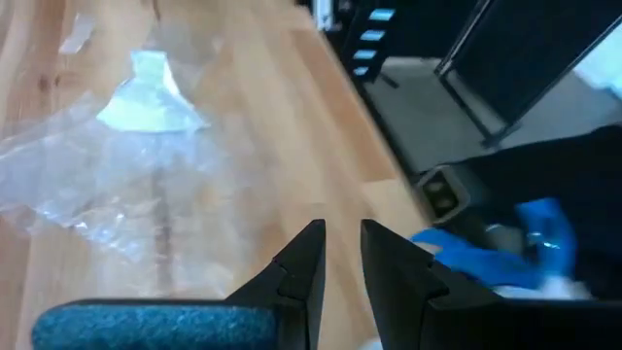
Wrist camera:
From the viewpoint of this shot, is point x=310, y=129 under 14 centimeters away? (yes/no)
Answer: no
Give me the direct distance from point x=252, y=224 to point x=26, y=75. In centimeters, please. Digits only.
Answer: 25.6
Work out how far the white scrap at x=146, y=103 is from the camera's viewpoint. In centimeters, please. Digits only.
Answer: 30.3
which one is more distant point x=252, y=224 or point x=298, y=279
Answer: point x=252, y=224
Tell me the distance from the viewpoint to point x=365, y=195. In centimeters, please. Digits only.
Answer: 30.9
In this picture, how far from the camera is point x=177, y=296 in centimeters? Digits only.
Answer: 21.7
need distance point x=177, y=296 to point x=264, y=221
In centimeters, please. Digits only.
Answer: 8.6
